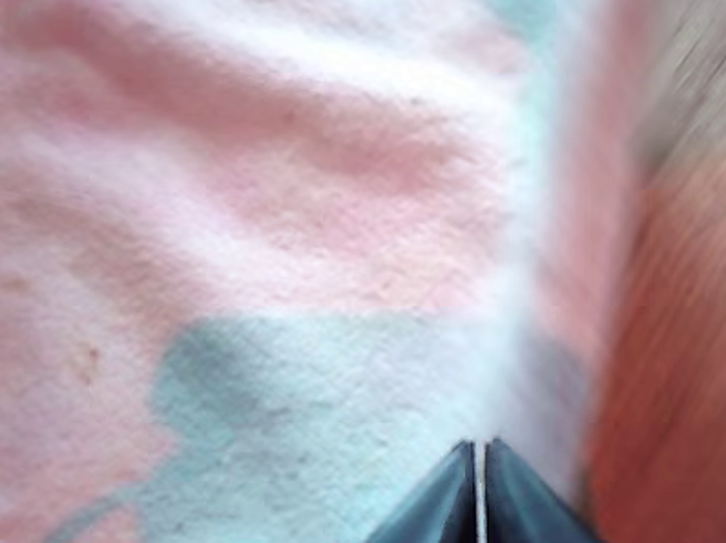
closer: the spot at pixel (280, 438) or the spot at pixel (57, 110): spot at pixel (280, 438)
far object the spot at pixel (334, 24) vs the spot at pixel (205, 358): spot at pixel (334, 24)
est. distance the spot at pixel (595, 290) to the spot at pixel (57, 110) (inches): 6.4
range to the spot at pixel (595, 290) (inches): 8.2
the spot at pixel (166, 368) depth (from camera) (inches): 8.5
the spot at pixel (683, 28) distance from viewpoint (inches): 9.3
point-to-point distance the spot at pixel (334, 24)–the spot at pixel (205, 358) (inches): 4.2
distance from the spot at pixel (683, 28) to the spot at pixel (280, 438) (inches): 6.4
